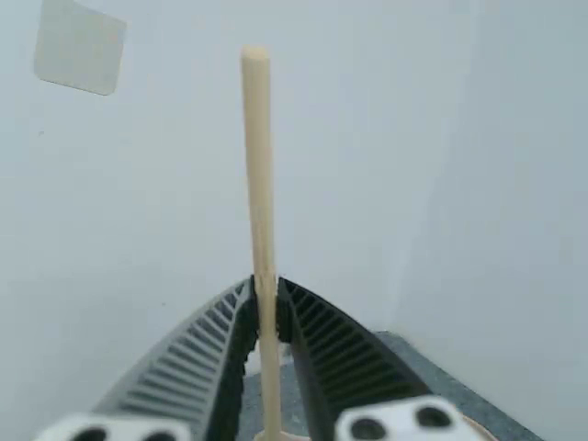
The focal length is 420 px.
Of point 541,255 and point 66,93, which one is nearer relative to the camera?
point 66,93

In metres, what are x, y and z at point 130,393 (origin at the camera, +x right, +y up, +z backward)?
(-0.031, -0.035, -0.084)

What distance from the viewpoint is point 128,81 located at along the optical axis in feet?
1.09

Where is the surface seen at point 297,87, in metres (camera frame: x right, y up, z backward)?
(0.011, 0.133, -0.431)

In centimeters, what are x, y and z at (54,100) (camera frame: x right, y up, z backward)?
(-17.0, 8.5, -30.7)

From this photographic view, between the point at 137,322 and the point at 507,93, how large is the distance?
1.757 ft

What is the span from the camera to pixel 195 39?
1.134 feet

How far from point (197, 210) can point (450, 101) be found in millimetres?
399

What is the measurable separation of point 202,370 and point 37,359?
0.38 m

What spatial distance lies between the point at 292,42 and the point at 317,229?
25.3 cm

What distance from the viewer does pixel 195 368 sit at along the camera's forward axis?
9.0 cm

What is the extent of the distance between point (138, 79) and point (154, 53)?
2.4cm

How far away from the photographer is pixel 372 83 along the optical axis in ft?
1.62

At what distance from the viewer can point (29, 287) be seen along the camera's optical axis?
37.4cm

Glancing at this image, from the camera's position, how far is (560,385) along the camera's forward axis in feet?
1.62

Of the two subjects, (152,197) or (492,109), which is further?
(492,109)

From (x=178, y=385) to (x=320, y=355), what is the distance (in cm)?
3.2

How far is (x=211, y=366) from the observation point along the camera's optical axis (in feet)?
0.30

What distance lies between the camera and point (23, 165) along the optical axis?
12.53 inches

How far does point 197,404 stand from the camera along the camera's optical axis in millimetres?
81

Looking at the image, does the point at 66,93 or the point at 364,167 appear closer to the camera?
the point at 66,93
